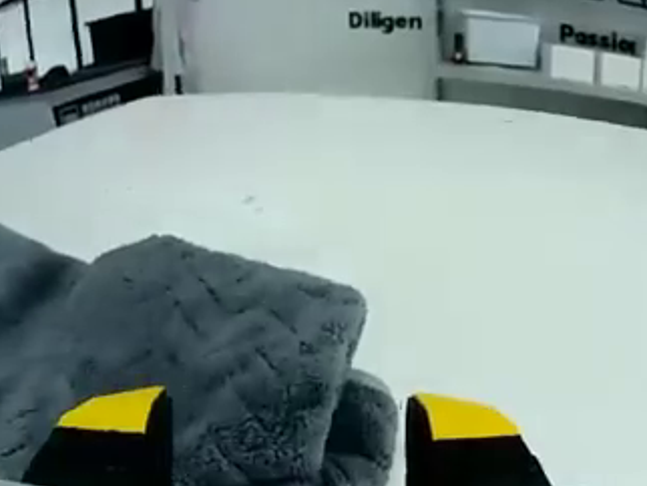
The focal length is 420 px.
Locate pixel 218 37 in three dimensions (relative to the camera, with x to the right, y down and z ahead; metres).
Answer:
(-0.686, -1.372, 2.539)

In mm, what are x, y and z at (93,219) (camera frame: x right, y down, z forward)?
(-247, -21, 411)

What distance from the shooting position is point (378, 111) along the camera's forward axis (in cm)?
80.2

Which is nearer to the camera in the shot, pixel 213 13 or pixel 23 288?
pixel 23 288

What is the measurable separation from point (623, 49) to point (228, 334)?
276.4cm

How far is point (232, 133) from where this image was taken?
0.702 m

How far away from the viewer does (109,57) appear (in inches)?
129.16

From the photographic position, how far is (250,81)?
265.8 centimetres

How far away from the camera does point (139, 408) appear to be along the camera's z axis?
0.306 feet

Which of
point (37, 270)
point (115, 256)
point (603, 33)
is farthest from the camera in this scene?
point (603, 33)

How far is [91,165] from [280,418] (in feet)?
1.940

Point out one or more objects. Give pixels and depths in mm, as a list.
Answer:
- bench (577,246): 340 mm

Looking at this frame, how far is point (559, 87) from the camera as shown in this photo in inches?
65.31

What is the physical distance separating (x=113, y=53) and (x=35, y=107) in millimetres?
1695

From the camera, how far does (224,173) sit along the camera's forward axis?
520 millimetres

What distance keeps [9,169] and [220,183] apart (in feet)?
1.462

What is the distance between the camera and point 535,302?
0.277m

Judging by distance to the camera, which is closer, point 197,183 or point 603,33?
point 197,183
